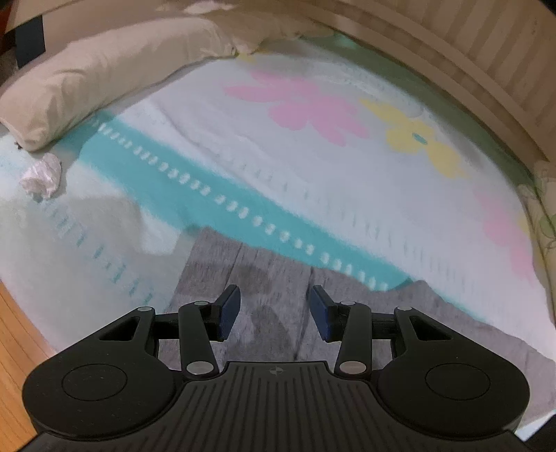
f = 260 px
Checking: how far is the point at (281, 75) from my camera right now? 545 millimeters
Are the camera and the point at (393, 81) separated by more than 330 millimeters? yes
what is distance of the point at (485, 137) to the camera 827 millimeters
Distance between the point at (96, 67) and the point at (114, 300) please 372 millimeters
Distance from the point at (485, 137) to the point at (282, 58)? 963 millimeters
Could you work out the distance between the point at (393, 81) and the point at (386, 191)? 664 millimeters
